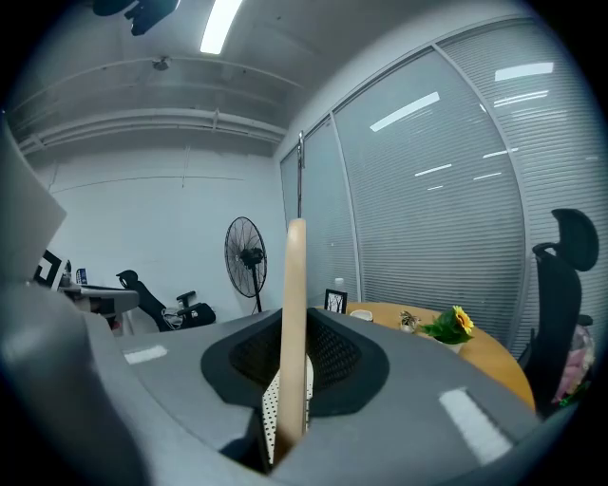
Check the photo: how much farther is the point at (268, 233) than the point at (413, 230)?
Approx. 1.242 meters
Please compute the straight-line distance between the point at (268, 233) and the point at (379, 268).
Approx. 1.480 meters
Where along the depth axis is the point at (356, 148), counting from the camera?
Approx. 0.956 meters
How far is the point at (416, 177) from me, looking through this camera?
Approx. 0.668 meters
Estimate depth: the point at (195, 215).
Approx. 1.497 meters
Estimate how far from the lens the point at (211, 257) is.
Approx. 1.569 meters
